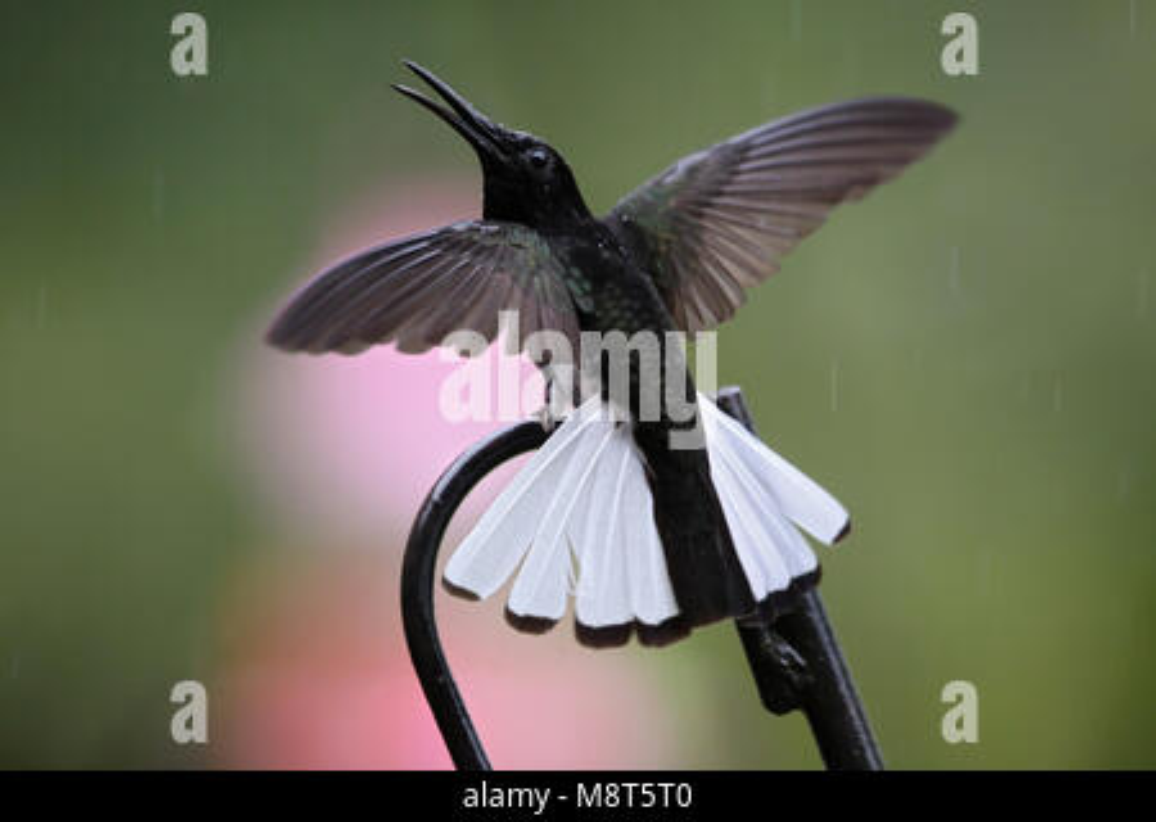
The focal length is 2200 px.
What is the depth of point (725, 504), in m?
0.409
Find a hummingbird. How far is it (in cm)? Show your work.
Position in the image: (628, 283)
Endpoints: (581, 638), (679, 160)
Size in the image = √((679 − 581)² + (638 − 160)²) = 488 px
Real size ≈ 9.0 cm
Depth = focal length × real size / size in the image = 2200 × 9.0 / 488 = 40.6 cm
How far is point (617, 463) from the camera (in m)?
0.416
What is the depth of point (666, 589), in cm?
39.4
